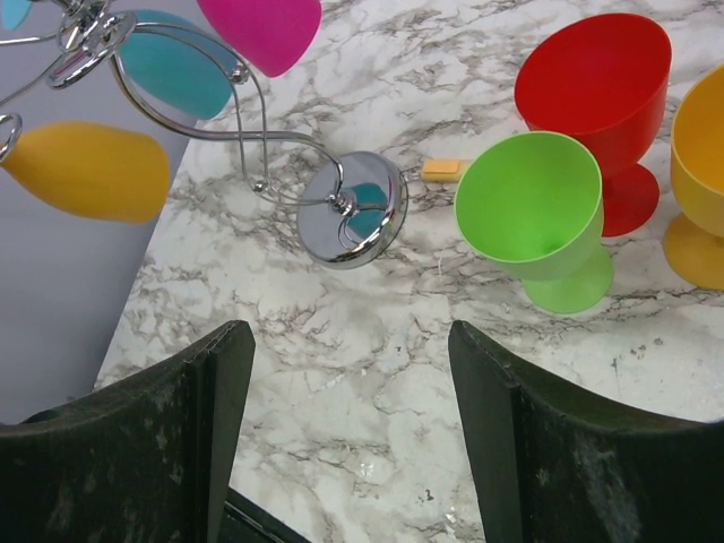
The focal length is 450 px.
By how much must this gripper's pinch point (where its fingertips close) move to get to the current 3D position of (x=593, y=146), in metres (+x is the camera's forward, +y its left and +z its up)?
(0.111, -0.141, 0.095)

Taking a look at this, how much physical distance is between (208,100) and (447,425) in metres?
0.384

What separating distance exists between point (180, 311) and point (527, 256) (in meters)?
0.512

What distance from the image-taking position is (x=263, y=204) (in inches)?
24.76

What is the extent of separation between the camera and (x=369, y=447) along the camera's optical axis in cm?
44.1

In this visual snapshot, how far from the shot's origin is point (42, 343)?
0.686 m

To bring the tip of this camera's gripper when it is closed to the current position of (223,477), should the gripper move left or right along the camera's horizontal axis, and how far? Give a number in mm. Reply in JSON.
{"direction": "left", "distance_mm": 32}

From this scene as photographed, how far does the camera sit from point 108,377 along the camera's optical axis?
0.701 meters

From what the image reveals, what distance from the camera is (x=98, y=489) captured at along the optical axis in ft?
0.212

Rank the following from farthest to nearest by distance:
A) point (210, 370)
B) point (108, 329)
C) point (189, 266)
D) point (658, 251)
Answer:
1. point (108, 329)
2. point (189, 266)
3. point (658, 251)
4. point (210, 370)

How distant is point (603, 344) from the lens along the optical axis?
14.21 inches

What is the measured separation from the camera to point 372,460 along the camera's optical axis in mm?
434

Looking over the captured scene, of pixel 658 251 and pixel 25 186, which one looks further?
pixel 658 251

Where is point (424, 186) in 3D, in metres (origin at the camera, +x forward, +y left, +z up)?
(0.496, -0.066, 0.099)

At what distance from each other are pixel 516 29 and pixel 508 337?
1.143 ft

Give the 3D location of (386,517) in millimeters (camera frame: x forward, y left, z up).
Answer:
(411, -19, -227)

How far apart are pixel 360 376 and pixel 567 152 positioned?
0.301 metres

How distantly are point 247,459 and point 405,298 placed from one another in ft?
0.874

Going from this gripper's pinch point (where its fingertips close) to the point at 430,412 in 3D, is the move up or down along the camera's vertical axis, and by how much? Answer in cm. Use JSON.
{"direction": "down", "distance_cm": 11.1}

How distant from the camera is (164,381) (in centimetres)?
9.2

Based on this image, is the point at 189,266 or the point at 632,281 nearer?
the point at 632,281

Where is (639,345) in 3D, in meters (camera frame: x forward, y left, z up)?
(0.348, -0.217, -0.056)

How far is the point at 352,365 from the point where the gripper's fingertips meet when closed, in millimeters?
337

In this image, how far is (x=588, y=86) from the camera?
0.929 ft

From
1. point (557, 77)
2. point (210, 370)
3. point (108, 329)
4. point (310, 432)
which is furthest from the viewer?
point (108, 329)

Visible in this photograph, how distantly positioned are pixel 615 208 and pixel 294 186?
0.391 m

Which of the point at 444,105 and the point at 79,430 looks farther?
the point at 444,105
